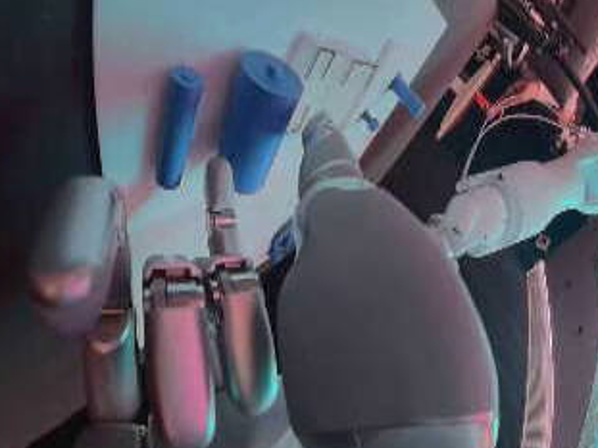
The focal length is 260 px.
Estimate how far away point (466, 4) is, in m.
0.259
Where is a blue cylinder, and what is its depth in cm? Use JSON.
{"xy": [185, 87], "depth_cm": 9.6}
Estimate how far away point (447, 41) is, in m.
0.313
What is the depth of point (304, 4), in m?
0.116
